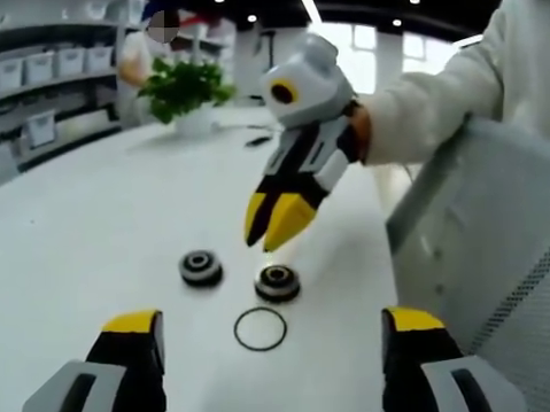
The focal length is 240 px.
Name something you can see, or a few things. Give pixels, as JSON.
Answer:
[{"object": "ring", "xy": [261, 329]}]

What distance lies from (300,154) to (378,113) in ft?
0.332

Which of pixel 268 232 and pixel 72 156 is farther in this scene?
pixel 72 156

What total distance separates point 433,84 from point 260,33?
89.43 inches

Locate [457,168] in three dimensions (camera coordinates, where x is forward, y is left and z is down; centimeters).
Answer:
(23.8, -22.7, -4.5)

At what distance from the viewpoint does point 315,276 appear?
24.3cm

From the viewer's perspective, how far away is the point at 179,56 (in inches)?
116.23

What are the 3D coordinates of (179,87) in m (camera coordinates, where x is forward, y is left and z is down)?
(0.701, 0.317, -0.394)

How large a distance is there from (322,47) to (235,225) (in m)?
0.241

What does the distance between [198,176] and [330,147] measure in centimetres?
35.6

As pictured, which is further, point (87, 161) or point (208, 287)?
point (87, 161)

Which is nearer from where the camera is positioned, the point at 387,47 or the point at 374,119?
the point at 374,119

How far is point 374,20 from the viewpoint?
11.588 ft

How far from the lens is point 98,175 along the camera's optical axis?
0.508 m

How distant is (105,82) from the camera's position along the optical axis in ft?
6.390

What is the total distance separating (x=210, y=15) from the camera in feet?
10.691

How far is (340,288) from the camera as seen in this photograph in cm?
22.6

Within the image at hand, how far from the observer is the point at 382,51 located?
3794mm
